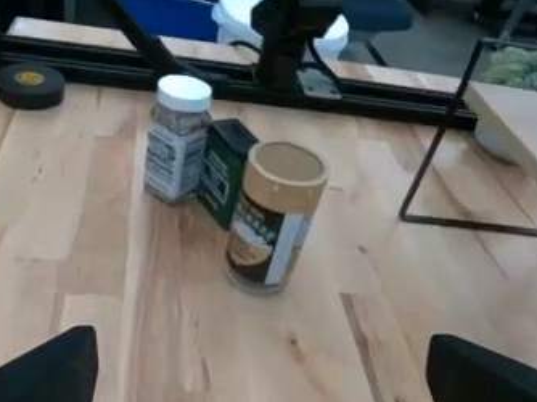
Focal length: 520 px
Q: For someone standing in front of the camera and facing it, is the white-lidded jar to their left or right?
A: right
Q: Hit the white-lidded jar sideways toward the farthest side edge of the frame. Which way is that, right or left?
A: right
